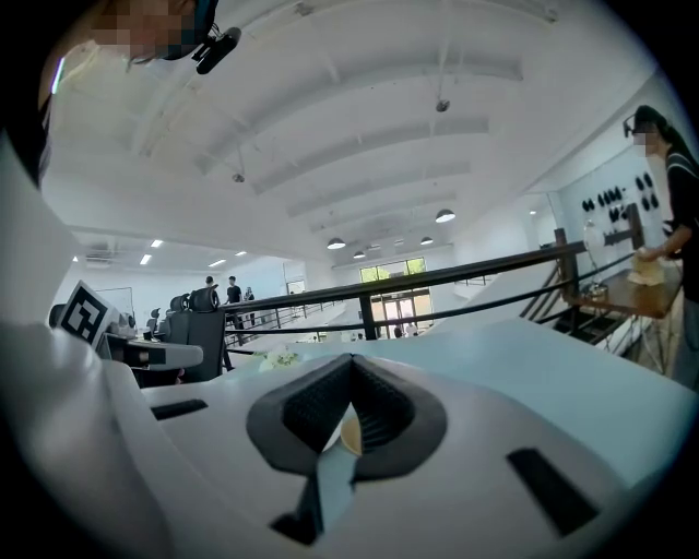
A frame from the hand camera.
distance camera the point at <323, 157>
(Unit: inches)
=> 119.9 inches
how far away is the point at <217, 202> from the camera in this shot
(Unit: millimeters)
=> 2623 millimeters
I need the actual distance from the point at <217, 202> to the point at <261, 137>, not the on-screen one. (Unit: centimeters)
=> 154.1 centimeters
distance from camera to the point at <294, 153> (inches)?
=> 109.6 inches
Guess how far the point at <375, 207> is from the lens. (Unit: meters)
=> 4.953 meters
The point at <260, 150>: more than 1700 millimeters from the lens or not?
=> Yes
